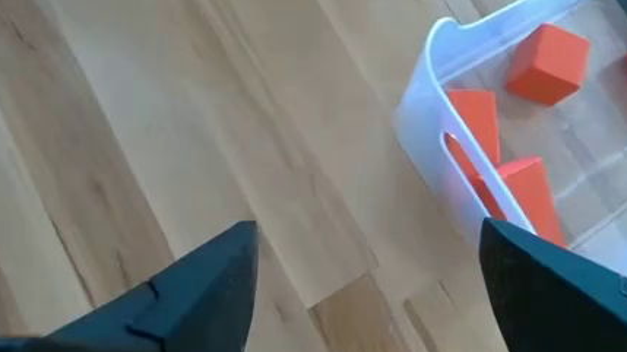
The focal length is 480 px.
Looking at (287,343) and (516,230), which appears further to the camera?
(287,343)

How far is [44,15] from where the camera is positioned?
0.857ft

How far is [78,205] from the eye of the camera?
0.793 ft

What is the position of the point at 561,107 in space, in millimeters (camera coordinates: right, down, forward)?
(155, -43, 290)

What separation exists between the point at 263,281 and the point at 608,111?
238mm

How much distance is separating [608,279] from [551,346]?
0.014 m

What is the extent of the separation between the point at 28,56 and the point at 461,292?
26.5 centimetres

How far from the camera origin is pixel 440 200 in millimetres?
267

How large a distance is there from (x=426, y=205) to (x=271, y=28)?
136 millimetres

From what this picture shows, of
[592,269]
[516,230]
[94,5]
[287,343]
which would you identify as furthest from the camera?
[94,5]

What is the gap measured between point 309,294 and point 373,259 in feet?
0.127

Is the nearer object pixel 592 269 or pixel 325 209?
pixel 592 269

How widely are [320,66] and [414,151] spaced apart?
73 millimetres

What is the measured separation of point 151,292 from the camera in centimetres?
7.2

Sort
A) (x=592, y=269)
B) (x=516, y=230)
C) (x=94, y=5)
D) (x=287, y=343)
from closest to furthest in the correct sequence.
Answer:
(x=592, y=269) < (x=516, y=230) < (x=287, y=343) < (x=94, y=5)

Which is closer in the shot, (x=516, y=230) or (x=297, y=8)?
(x=516, y=230)

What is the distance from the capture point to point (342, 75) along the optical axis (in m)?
0.276

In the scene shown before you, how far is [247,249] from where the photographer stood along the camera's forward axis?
0.093 meters

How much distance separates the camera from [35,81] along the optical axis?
0.253 metres

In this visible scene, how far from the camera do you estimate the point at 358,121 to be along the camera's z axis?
271mm

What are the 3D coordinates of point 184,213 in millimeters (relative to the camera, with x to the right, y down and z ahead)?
(-66, 19, 247)

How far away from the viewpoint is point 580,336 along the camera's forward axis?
7.0 centimetres

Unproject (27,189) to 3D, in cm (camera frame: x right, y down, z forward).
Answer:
(-14.3, 0.6, 24.0)
